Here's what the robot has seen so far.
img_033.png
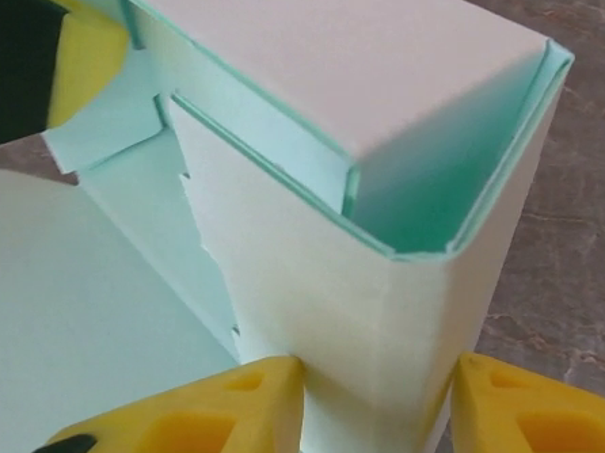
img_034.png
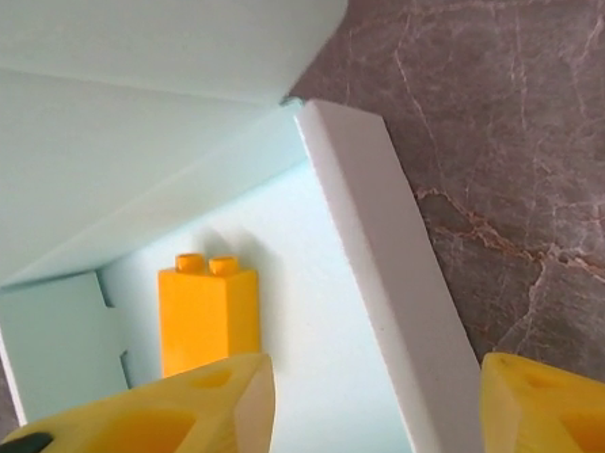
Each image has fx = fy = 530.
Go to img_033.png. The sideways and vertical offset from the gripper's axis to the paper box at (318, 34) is 1 cm to the left and 6 cm up.
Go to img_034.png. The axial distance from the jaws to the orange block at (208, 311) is 7 cm.
